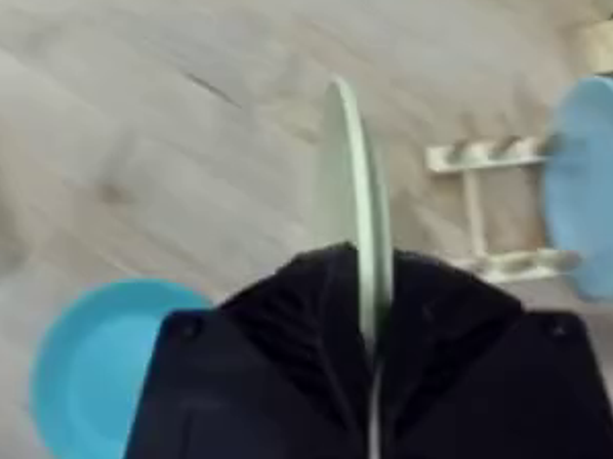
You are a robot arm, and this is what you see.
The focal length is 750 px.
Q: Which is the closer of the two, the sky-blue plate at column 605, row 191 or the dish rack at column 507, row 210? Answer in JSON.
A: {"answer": "sky-blue plate"}
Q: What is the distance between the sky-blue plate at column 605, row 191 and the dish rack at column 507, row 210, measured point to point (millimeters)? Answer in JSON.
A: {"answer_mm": 79}
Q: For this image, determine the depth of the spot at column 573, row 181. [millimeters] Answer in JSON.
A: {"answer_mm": 399}
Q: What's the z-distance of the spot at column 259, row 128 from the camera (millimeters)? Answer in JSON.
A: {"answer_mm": 452}
